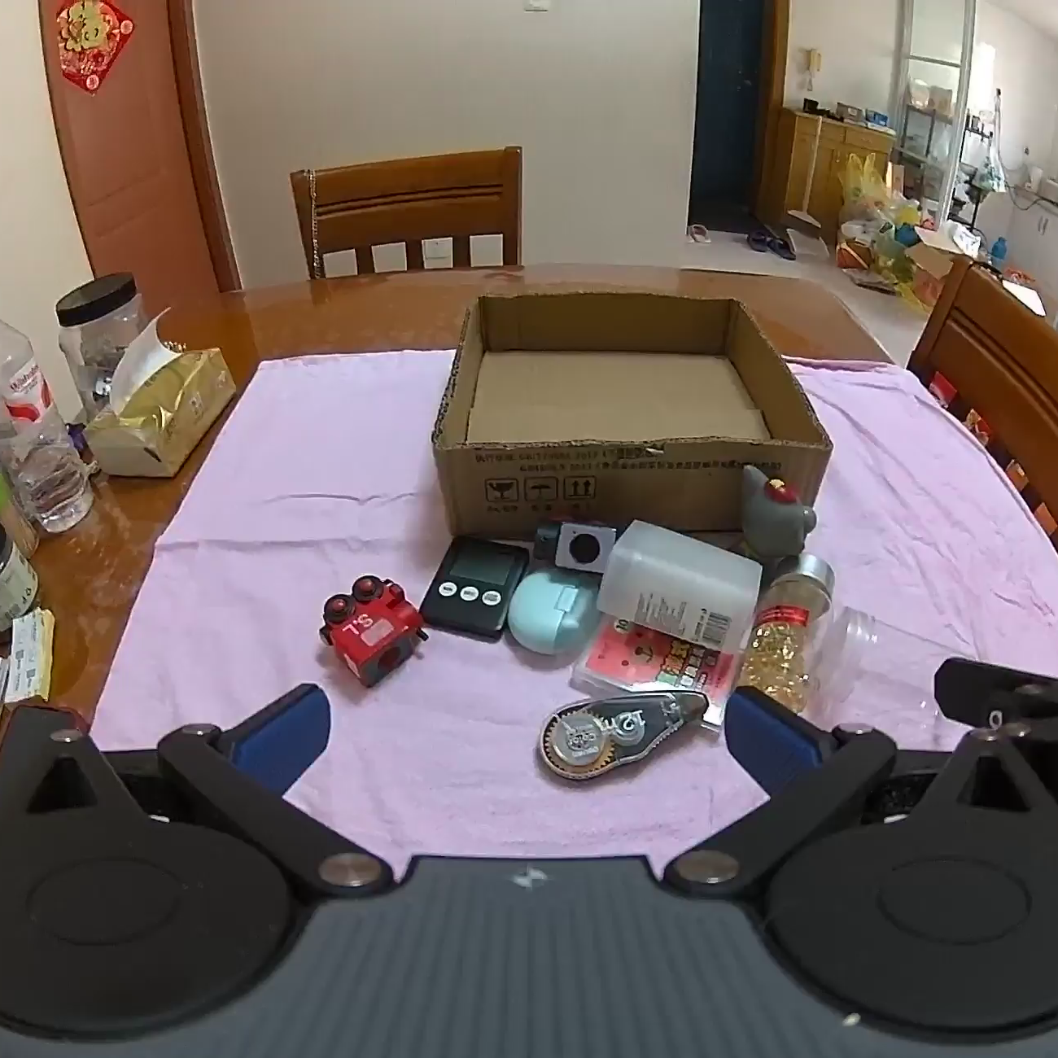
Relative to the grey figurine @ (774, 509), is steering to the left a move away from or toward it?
away from
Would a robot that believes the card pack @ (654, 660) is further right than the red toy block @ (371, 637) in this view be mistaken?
no
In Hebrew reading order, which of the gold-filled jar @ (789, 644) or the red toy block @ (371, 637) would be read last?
the red toy block
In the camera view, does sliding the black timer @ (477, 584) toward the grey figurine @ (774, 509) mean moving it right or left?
right
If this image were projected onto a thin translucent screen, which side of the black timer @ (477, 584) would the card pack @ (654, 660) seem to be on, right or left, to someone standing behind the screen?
left
